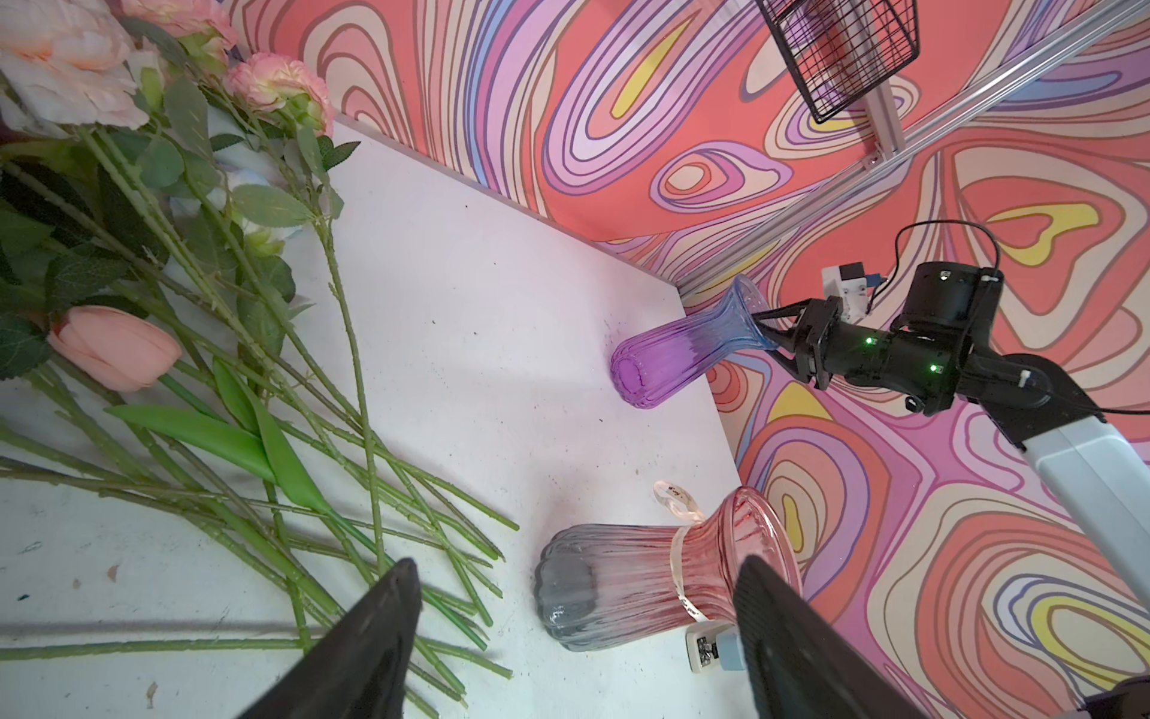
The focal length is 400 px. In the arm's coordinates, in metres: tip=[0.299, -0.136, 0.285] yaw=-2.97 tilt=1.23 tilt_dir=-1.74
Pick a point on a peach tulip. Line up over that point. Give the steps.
Peach tulip: at (105, 340)
Where the gripper would land: (280, 639)
Offset right in the picture: about -0.132 m
Offset up in the picture: about 0.107 m
Picture right, in the arm's axes = (cos(yaw), sin(yaw)) = (cos(-2.97), sin(-2.97)) = (-0.985, -0.171)
Picture up, in the arm's axes = (-sin(yaw), cos(yaw)) = (0.171, -0.985)
Move = offset right * picture right + offset up * picture up = -0.132 * (-0.985, -0.171) + 0.107 * (0.171, -0.985) = (0.148, -0.083) m
Target = tip + move = (0.299, -0.136) + (0.148, -0.083) = (0.447, -0.219) m
Distance to move = sqrt(0.148^2 + (-0.083)^2) = 0.170 m
Lined up before the move (within 0.02 m)? 0.170 >= 0.02, so no
